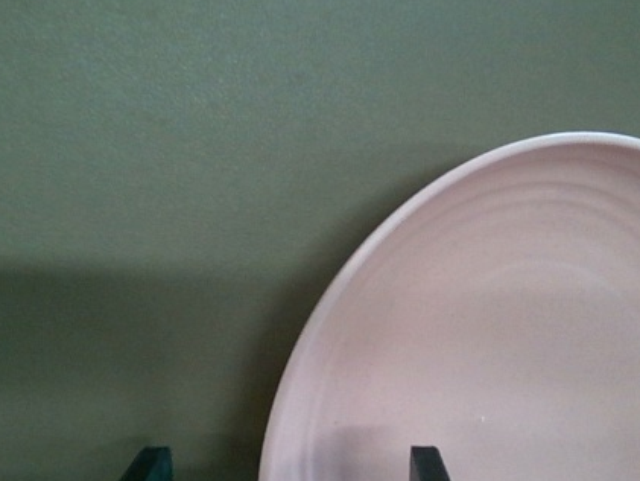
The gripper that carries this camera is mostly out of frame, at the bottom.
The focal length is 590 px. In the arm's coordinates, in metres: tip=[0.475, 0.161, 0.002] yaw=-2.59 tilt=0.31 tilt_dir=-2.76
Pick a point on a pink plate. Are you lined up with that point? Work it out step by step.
Pink plate: at (567, 318)
Where the gripper would land: (290, 473)
Error right in the picture ≈ 0.100 m
Error up in the picture ≈ 0.031 m
Picture right, in the arm's axes = (cos(yaw), sin(yaw)) = (cos(-2.59), sin(-2.59)) = (-0.852, -0.524)
Picture up, in the arm's axes = (-sin(yaw), cos(yaw)) = (0.524, -0.852)
Move = error right × picture right + error up × picture up = 0.100 × (-0.852, -0.524) + 0.031 × (0.524, -0.852) = (-0.069, -0.079) m
Goal = tip + move = (0.475, 0.161) + (-0.069, -0.079) = (0.406, 0.082) m
Distance to move = √((-0.069)² + (-0.079)²) = 0.105 m
Lined up (within 0.02 m)? 0.105 ≥ 0.02, so no
